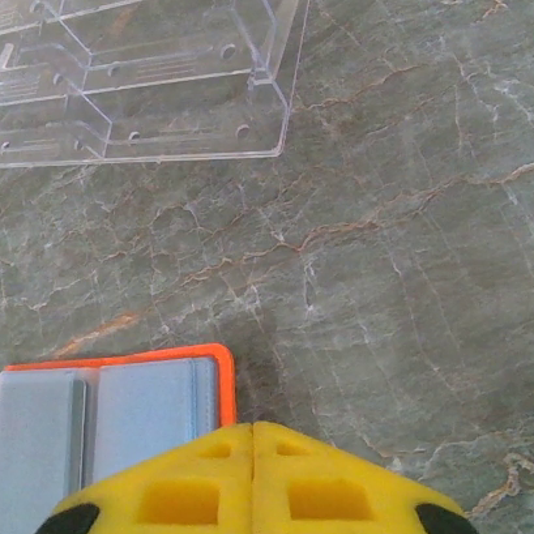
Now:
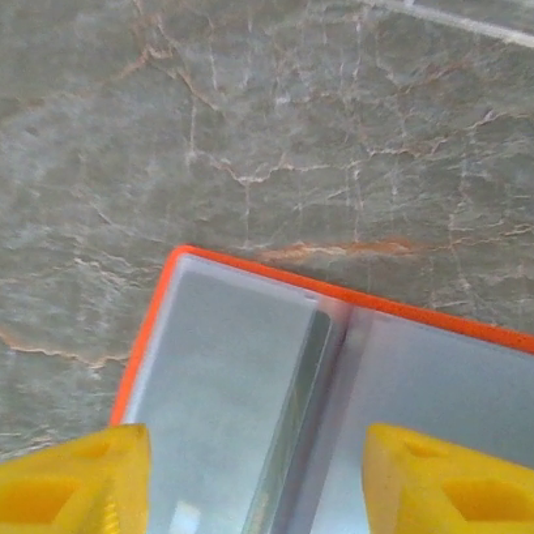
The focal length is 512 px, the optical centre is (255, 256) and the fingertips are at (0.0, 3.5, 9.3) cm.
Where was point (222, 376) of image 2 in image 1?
[31, 450]
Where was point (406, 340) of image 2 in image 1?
[117, 378]
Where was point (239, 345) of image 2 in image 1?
[37, 424]
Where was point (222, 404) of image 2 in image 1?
[34, 470]
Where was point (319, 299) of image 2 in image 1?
[75, 372]
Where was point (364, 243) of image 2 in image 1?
[108, 323]
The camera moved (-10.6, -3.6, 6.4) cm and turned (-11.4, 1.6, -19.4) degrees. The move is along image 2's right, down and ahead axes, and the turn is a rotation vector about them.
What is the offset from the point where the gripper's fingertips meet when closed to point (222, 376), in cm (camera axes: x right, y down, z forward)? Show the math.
In image 1: (31, 450)
Lens distortion: small
Corrected for the turn = (31, 450) rotated by (11.4, -1.6, 19.4) degrees = (-11, 260)
Shift in x = -11 − 222 = -233 px
Pixels from centre = -11 − 255 = -266 px
Depth = (focal length × move right − pixels from centre × move ahead) ÷ shift = (512 × (-10.6) − (-266) × 6.4) ÷ (-233) = (-5427.2 − (-1702.4)) ÷ (-233) = -3724.8 ÷ (-233) = 16.0 cm
Right of the camera = (x − centre x) × depth ÷ focal length = (222 − 255) × 16.0 ÷ 512 = -1.0 cm
Down from the camera = (y − centre y) × depth ÷ focal length = (376 − 256) × 16.0 ÷ 512 = 3.8 cm
Offset = (right, down, depth) − fingertips = (-1.0, 3.8, 16.0) − (0.0, 3.5, 9.3) = (-1.0, 0.3, 6.7) cm
Is that point where the fingertips would close? no
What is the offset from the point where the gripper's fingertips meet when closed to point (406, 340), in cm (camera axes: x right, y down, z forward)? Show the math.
In image 1: (117, 378)
Lens distortion: small
Corrected for the turn = (117, 378) rotated by (11.4, -1.6, 19.4) degrees = (89, 222)
Shift in x = 89 − 406 = -317 px
Pixels from centre = 89 − 255 = -166 px
Depth = (focal length × move right − pixels from centre × move ahead) ÷ shift = (512 × (-10.6) − (-166) × 6.4) ÷ (-317) = (-5427.2 − (-1062.4)) ÷ (-317) = -4364.8 ÷ (-317) = 13.8 cm
Right of the camera = (x − centre x) × depth ÷ focal length = (406 − 255) × 13.8 ÷ 512 = 4.1 cm
Down from the camera = (y − centre y) × depth ÷ focal length = (340 − 256) × 13.8 ÷ 512 = 2.3 cm
Offset = (right, down, depth) − fingertips = (4.1, 2.3, 13.8) − (0.0, 3.5, 9.3) = (4.1, -1.2, 4.5) cm
Is that point where the fingertips would close? no
